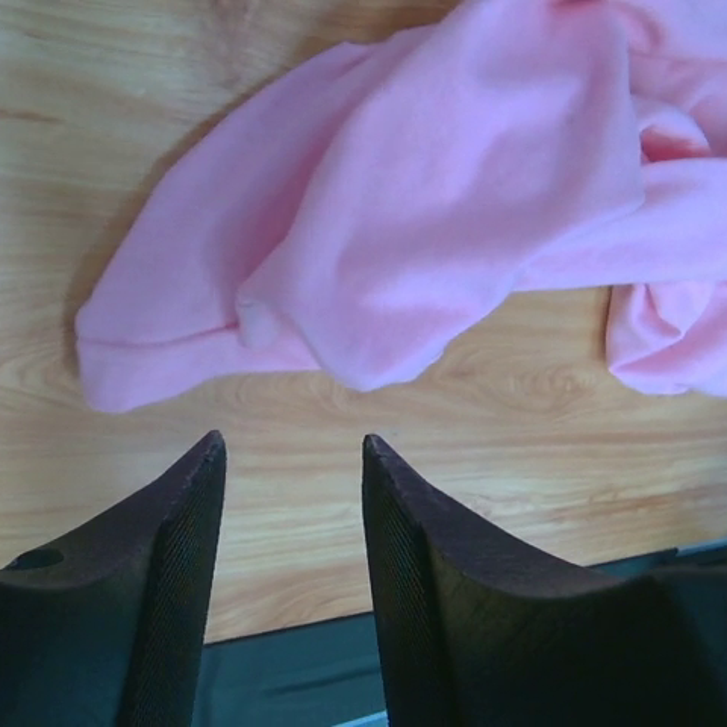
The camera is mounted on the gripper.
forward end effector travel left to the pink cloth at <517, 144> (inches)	3.1
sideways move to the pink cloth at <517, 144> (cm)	right by 6.5
